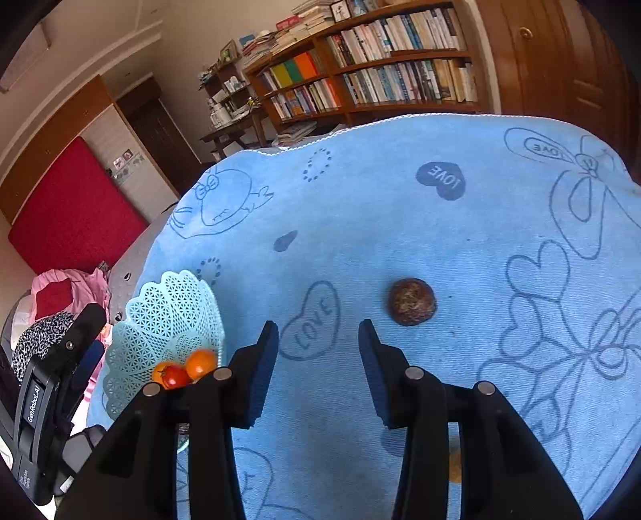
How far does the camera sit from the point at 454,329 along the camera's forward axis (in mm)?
167

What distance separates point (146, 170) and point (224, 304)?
3695 mm

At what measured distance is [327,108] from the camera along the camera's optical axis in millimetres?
1435

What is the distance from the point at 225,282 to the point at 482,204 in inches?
12.80

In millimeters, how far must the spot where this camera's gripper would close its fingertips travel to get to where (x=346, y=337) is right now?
82

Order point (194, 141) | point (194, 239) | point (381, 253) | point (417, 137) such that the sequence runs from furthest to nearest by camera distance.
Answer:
point (194, 141) > point (194, 239) > point (417, 137) > point (381, 253)

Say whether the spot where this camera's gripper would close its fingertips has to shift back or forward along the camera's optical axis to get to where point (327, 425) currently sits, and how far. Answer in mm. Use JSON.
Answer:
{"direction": "forward", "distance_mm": 31}

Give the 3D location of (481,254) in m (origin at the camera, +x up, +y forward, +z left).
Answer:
(0.008, 0.191, -0.150)

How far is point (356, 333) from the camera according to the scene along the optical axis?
7.94 inches

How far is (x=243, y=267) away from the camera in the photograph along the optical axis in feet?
1.029

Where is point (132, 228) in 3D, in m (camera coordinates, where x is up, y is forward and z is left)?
(0.469, 2.559, 2.462)

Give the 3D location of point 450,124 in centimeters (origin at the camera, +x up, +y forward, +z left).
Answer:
(22.7, 31.1, -21.5)

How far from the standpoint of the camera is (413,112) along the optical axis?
3.398 feet

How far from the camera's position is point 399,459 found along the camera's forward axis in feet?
0.404

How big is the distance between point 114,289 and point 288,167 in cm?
192.5

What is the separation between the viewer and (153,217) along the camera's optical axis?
9.769 feet

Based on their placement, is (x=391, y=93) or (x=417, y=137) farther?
(x=391, y=93)

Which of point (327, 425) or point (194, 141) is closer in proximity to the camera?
point (327, 425)

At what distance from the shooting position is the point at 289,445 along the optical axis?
15.7 cm

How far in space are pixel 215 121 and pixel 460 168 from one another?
8.794 ft

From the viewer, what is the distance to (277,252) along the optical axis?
0.999 ft

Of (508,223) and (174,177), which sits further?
(174,177)

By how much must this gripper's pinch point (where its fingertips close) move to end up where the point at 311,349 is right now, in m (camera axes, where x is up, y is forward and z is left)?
(-0.039, 0.078, 0.007)

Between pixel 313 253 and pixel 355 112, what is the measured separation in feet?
4.463

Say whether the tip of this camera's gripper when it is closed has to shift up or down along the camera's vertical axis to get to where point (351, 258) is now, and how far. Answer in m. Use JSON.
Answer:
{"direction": "up", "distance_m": 0.042}

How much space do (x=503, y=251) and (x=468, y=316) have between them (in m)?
0.075

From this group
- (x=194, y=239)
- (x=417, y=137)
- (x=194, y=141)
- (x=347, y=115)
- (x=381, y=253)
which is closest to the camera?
(x=381, y=253)
